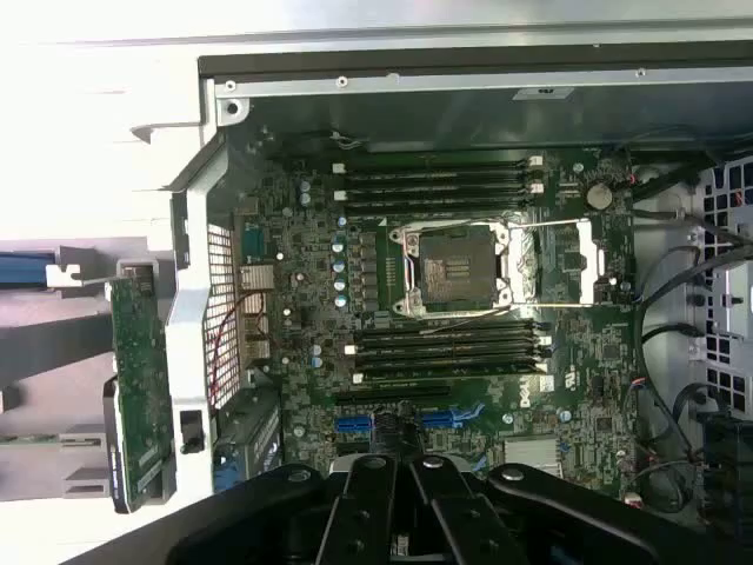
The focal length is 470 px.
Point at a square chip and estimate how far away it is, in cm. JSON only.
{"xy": [459, 259], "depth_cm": 35.8}
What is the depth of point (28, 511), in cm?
37.3
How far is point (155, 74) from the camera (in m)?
0.202
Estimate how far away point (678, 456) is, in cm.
36.0
